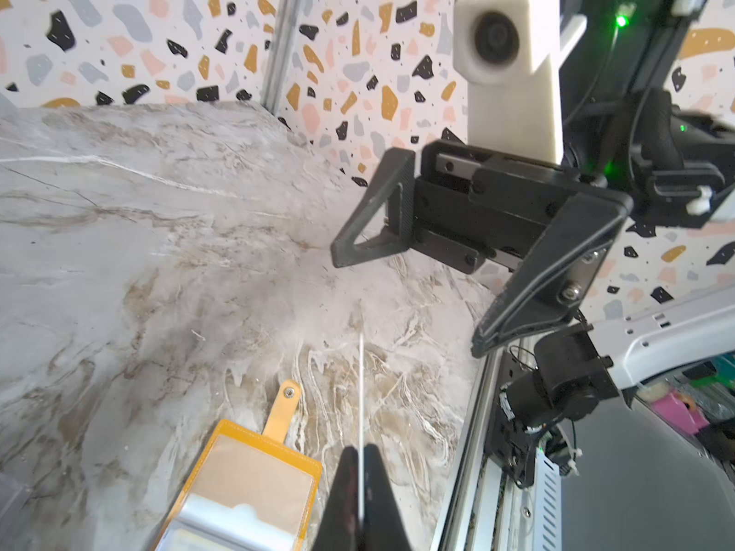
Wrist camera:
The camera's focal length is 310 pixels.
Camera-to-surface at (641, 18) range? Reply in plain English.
Around 0.168 metres.
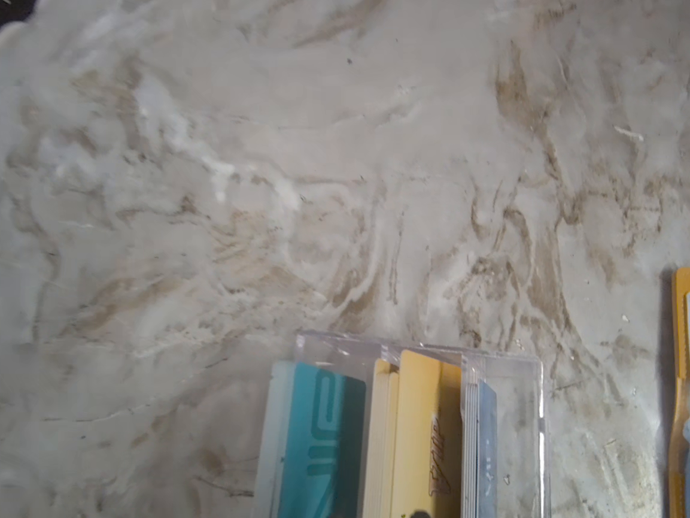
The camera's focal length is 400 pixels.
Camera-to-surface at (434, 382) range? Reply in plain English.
Around 0.160 metres.
